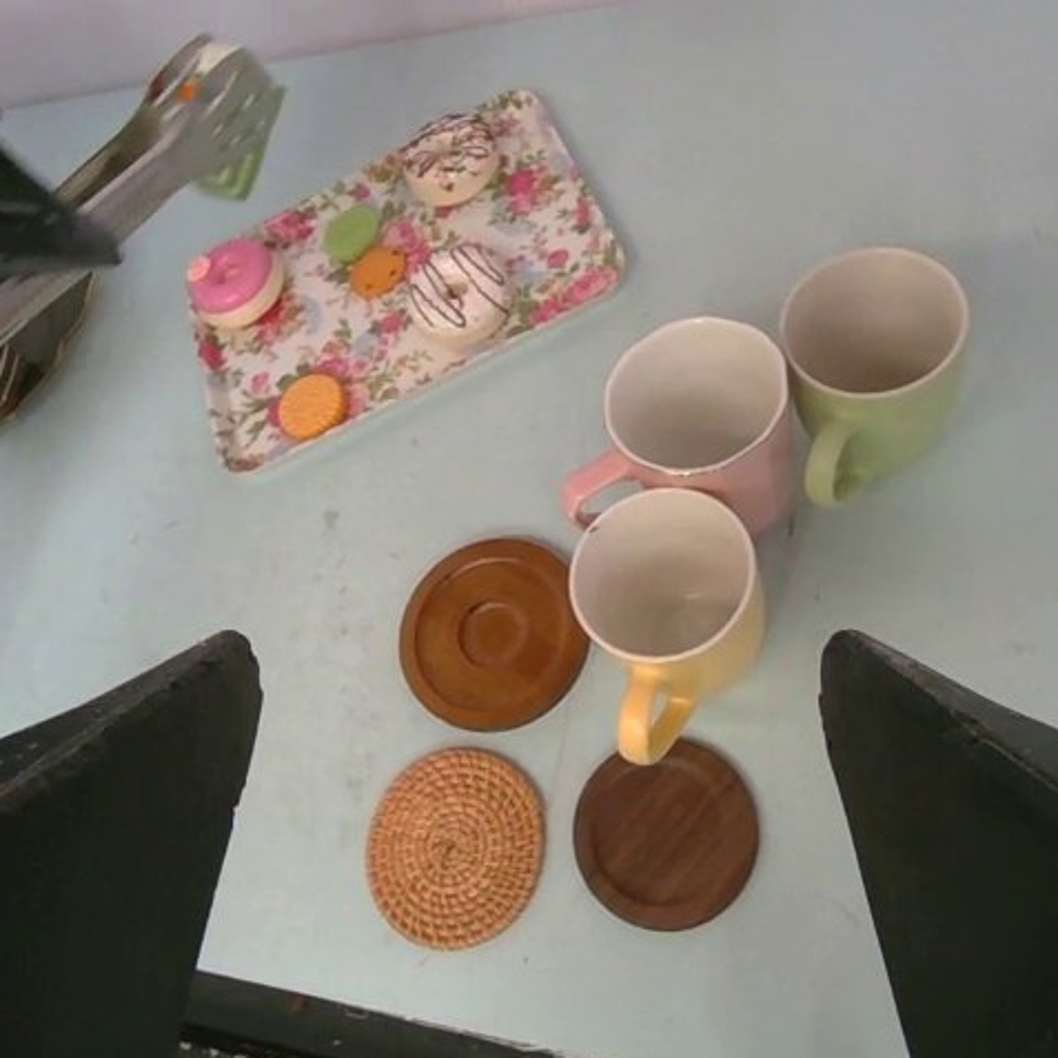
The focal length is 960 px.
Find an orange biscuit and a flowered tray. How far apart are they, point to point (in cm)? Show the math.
Orange biscuit: pixel (311, 409), depth ≈ 63.1 cm
Flowered tray: pixel (338, 333), depth ≈ 66.3 cm
Difference in the image plane ≈ 5.8 cm
Depth difference = 66.3 - 63.1 = 3.2 cm
Distance = sqrt(difference in the image plane^2 + depth difference^2) = sqrt(5.8^2 + 3.2^2) = 6.6 cm
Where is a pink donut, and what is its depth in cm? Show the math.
Location: (234, 271)
Edge pixels: (192, 299), (271, 254)
Size in pixels = sqrt((271 - 192)^2 + (299 - 254)^2) = 91 px
Physical size ≈ 6.6 cm
Distance = focal length * physical size / size in pixels = 960 * 6.6 / 91 = 69.6 cm
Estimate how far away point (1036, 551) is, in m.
0.46
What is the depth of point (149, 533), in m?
0.65
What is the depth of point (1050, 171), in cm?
54.7
